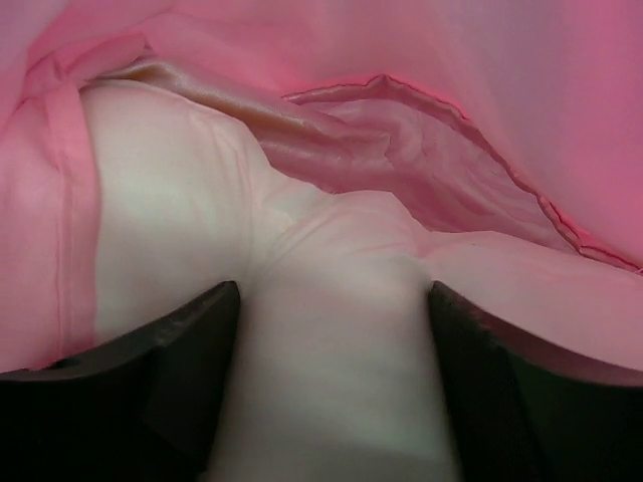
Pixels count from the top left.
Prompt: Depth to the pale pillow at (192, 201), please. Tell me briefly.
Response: The pale pillow at (192, 201) sits 131 mm from the camera.

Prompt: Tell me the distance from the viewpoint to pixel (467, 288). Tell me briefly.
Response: Judging by eye, pixel (467, 288) is 134 mm from the camera.

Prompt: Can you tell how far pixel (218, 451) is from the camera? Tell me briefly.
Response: The camera is separated from pixel (218, 451) by 110 mm.

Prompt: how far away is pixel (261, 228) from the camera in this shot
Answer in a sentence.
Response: In this image, the depth of pixel (261, 228) is roughly 135 mm.

